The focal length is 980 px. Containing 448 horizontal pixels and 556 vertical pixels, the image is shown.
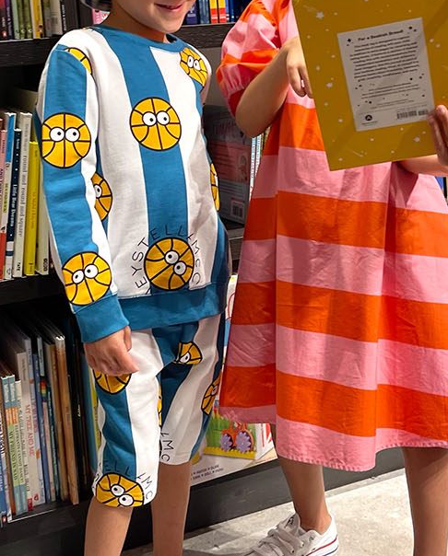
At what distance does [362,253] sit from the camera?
1.44 metres

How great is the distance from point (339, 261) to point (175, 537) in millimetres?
567

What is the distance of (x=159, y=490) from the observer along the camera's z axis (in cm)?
166

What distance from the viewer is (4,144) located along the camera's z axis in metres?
1.62

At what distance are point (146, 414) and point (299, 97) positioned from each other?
0.53 meters

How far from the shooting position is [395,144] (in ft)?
4.21

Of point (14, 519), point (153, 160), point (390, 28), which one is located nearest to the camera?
point (390, 28)

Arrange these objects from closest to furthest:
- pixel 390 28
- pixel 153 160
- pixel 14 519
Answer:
pixel 390 28
pixel 153 160
pixel 14 519

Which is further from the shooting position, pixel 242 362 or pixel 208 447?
pixel 208 447

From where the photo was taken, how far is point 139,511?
1.89m

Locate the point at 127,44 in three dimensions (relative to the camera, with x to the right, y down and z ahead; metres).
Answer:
(-0.14, -0.34, 1.42)

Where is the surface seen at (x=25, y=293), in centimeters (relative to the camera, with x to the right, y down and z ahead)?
(-34, 2, 169)

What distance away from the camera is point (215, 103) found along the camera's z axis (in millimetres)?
2084

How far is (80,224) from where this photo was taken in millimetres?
1367

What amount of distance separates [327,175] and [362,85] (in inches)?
8.7

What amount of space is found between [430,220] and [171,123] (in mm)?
412

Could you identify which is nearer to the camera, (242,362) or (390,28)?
(390,28)

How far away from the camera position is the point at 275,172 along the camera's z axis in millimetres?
1515

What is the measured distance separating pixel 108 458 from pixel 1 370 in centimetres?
34

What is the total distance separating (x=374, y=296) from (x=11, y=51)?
708mm

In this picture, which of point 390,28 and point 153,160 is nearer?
point 390,28

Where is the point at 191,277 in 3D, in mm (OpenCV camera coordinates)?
(-50, -2, 1508)

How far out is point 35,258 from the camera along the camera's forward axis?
1694 millimetres
